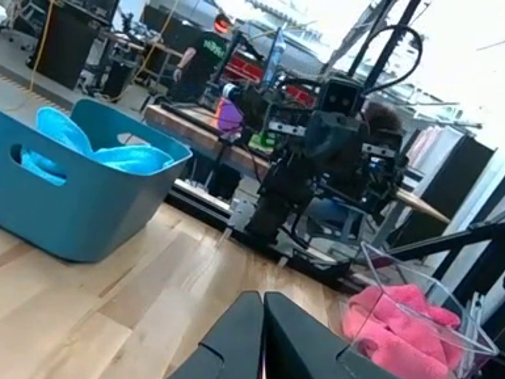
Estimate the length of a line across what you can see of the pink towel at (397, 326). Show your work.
True size ≈ 15.4 cm
Edge pixels: (355, 295), (454, 367)
Apparent size = √((454 − 355)² + (367 − 295)²) = 122 px
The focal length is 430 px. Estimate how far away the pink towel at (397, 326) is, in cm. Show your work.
Depth = focal length × true size ÷ apparent size = 430 × 15.4 ÷ 122 = 54.3 cm
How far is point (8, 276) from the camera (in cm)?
38.5
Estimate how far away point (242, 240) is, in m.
0.754
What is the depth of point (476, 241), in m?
0.699
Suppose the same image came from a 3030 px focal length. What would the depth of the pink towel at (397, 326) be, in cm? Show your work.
Depth = focal length × true size ÷ apparent size = 3030 × 15.4 ÷ 122 = 382.5 cm
